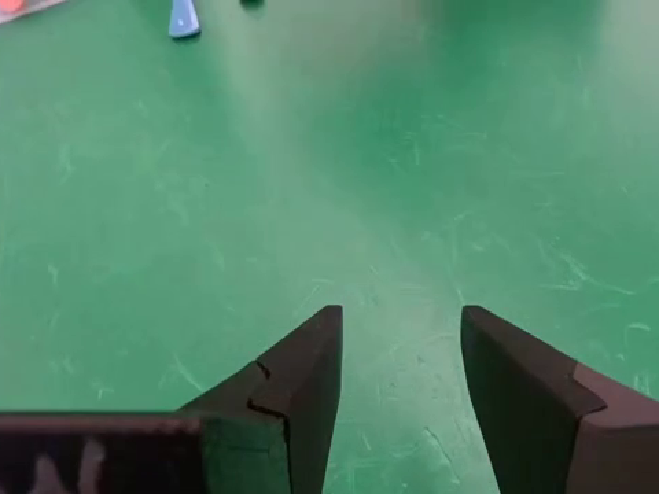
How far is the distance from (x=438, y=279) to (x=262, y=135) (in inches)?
5.08

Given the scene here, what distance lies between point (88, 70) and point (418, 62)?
213 millimetres

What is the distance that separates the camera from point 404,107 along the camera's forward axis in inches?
9.99

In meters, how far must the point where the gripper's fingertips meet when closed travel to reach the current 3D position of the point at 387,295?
0.090

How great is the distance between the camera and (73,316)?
21.3cm

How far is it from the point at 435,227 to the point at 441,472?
0.348ft

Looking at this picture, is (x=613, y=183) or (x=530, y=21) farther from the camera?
(x=530, y=21)

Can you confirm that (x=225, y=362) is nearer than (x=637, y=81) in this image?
Yes

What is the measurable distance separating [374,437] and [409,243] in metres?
0.087

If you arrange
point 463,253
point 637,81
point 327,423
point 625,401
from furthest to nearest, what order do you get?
point 637,81
point 463,253
point 327,423
point 625,401

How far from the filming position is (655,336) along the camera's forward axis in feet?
0.567

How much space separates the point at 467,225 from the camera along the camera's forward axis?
0.690 ft

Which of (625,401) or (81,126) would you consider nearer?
(625,401)

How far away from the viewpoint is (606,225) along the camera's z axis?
0.201 meters

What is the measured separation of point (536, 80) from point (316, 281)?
176 millimetres

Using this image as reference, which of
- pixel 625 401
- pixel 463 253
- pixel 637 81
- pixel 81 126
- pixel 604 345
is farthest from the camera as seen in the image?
pixel 81 126

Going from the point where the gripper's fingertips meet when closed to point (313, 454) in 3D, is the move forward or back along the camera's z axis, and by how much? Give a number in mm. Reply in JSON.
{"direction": "back", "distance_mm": 33}

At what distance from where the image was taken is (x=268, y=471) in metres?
0.052

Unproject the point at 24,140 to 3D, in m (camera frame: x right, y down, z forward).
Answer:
(-0.179, -0.063, 0.276)

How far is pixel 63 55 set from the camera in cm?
31.4

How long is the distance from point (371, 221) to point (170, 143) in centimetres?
12.7

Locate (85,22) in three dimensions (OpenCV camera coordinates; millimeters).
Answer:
(-173, -160, 331)

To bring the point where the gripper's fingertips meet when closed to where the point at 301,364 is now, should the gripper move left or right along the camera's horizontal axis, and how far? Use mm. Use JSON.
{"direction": "left", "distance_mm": 24}

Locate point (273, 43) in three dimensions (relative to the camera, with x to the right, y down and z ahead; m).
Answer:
(-0.036, -0.133, 0.296)

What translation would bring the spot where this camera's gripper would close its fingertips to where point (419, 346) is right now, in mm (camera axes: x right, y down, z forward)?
(19, 23, 76)

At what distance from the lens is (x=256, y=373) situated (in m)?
0.071

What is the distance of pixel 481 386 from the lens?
0.090 meters
